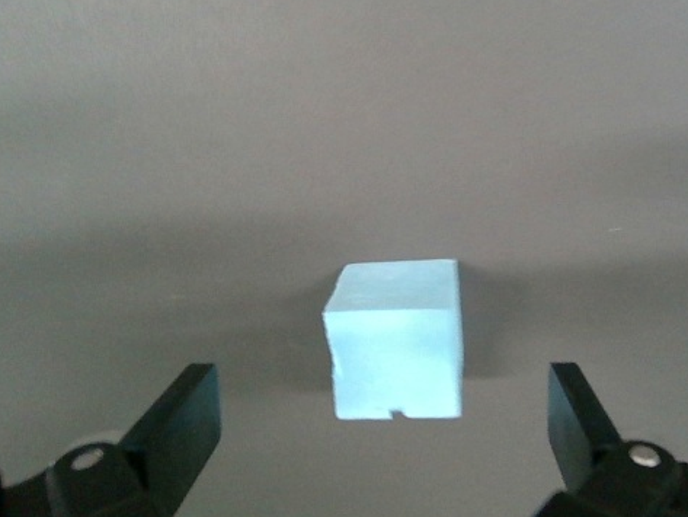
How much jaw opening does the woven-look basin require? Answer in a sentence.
No woven-look basin in view, so I can't say.
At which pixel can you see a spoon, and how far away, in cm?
I don't see the spoon anywhere in the frame.
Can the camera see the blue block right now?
Yes.
